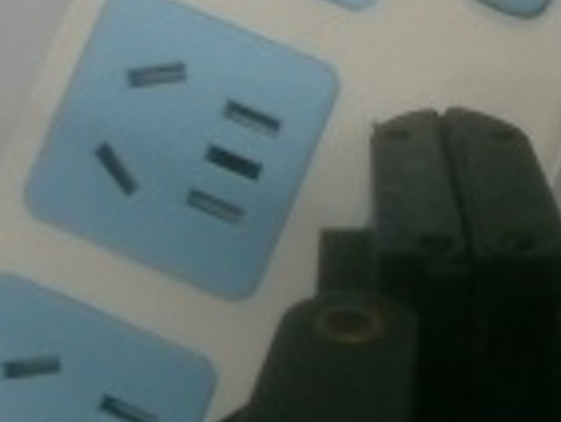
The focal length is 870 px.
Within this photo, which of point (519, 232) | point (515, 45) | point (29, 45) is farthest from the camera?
point (29, 45)

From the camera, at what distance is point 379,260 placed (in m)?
0.076

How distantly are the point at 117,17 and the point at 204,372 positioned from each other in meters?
0.049

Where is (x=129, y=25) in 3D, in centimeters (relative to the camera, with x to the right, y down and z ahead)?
(-2.0, -2.5, 11.8)

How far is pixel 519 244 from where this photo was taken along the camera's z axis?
2.95 inches

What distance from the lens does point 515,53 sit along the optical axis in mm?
111

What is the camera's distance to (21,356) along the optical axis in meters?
0.120

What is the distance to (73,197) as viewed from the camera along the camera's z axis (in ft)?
0.391

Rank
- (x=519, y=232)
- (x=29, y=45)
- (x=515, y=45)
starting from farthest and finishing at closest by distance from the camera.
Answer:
1. (x=29, y=45)
2. (x=515, y=45)
3. (x=519, y=232)

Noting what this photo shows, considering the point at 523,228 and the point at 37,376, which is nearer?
the point at 523,228

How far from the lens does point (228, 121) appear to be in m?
0.116

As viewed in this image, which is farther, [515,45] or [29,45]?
[29,45]

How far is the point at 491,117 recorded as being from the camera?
10.9cm

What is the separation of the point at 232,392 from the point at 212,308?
0.011m

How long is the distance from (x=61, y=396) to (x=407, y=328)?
0.064 m

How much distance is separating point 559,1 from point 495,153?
3.7 cm

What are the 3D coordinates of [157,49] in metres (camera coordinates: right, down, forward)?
(-0.016, -0.022, 0.117)

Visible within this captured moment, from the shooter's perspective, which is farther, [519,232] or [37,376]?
[37,376]

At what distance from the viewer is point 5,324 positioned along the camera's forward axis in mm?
120

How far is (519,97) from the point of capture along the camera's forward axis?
0.364 feet

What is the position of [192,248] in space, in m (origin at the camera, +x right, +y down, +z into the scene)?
(-0.011, 0.005, 0.117)

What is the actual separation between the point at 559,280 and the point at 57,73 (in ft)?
0.247

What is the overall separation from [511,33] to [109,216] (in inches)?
2.31
